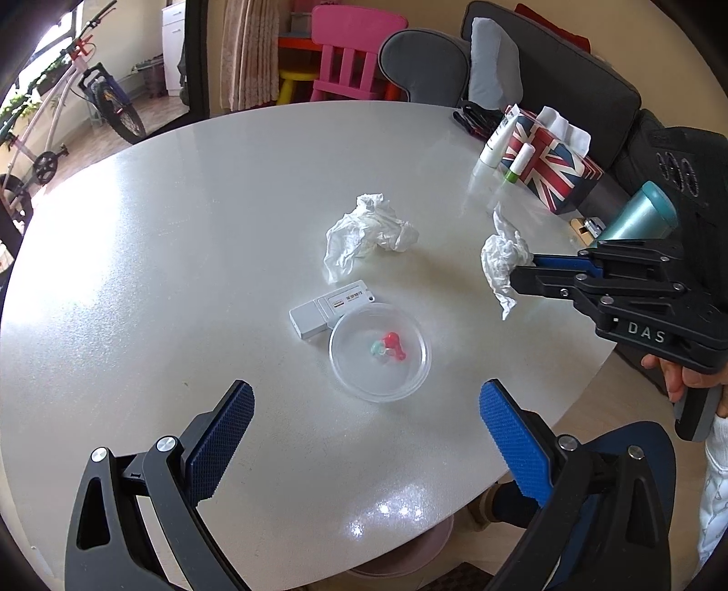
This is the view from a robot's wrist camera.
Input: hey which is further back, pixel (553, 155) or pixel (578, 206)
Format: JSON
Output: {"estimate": "pixel (578, 206)"}
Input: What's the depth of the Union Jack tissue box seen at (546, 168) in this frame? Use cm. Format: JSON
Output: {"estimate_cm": 31.3}
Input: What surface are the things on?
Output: A shiny, light-coloured table
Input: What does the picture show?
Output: A gripper's view of a glossy table with crumpled tissues, a small white box and a round clear container, while another gripper on the right holds a crumpled tissue.
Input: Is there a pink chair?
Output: Yes, in the background
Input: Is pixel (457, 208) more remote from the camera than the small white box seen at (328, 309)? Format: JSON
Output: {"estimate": true}
